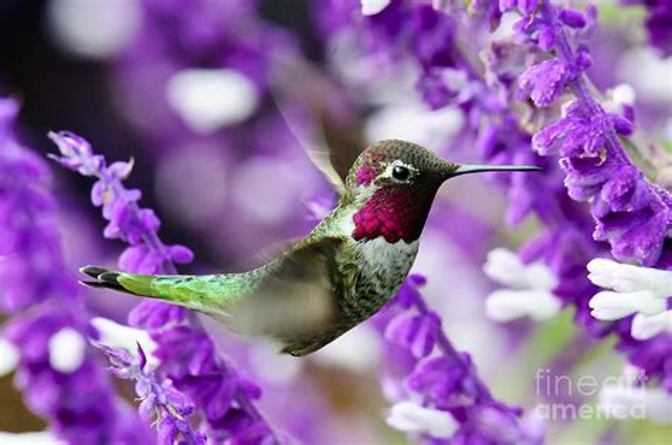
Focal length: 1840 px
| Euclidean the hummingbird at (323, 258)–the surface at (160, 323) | 5.2 cm |
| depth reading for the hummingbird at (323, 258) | 37.5 cm |
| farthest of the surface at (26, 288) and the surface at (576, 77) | the surface at (26, 288) |
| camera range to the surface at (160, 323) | 40.9 cm |
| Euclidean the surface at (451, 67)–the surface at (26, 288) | 11.8 cm |
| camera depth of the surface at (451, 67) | 44.5 cm |
